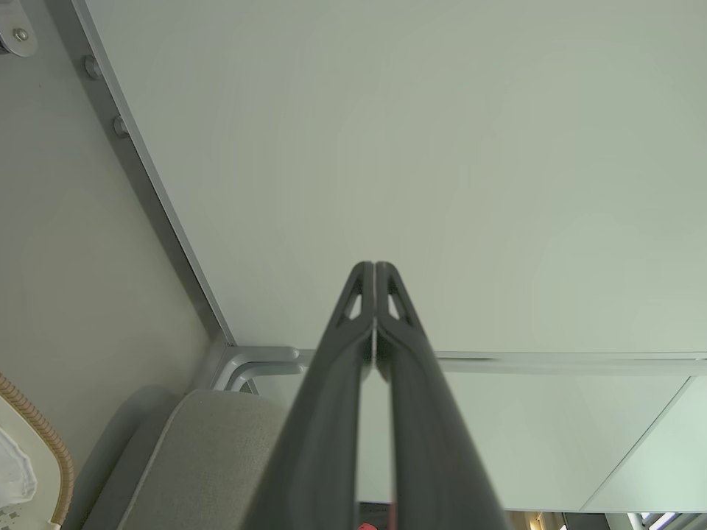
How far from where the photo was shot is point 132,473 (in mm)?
578

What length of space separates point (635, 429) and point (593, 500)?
44.4cm

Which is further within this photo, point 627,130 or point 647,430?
point 647,430

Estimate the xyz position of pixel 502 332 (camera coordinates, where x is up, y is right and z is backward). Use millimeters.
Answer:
(-143, 319, -759)

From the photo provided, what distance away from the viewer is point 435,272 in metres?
0.681

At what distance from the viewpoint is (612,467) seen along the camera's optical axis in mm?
1029

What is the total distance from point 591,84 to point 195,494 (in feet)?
2.603

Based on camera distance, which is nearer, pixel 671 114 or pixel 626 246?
pixel 671 114

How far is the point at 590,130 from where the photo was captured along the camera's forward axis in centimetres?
47.5

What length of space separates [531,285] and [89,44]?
33.46 inches

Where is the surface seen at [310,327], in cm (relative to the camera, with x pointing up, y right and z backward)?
(-14.1, -9.5, -82.4)

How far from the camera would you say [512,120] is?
1.594 feet

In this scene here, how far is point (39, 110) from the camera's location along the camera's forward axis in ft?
1.599

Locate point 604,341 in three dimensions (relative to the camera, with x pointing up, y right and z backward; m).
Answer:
(-0.159, 0.523, -0.727)

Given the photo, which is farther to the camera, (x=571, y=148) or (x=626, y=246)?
(x=626, y=246)

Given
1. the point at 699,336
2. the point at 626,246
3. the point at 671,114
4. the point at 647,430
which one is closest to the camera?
the point at 671,114

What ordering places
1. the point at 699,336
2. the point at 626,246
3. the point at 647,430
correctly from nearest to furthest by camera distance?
the point at 626,246
the point at 699,336
the point at 647,430

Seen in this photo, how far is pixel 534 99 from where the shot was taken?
1.522 feet

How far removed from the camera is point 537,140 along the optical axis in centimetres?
49.6

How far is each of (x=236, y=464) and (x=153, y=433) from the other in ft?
0.593

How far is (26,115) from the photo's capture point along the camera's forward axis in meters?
0.471

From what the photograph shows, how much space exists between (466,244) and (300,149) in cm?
32.6

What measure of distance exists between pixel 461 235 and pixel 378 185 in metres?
0.170
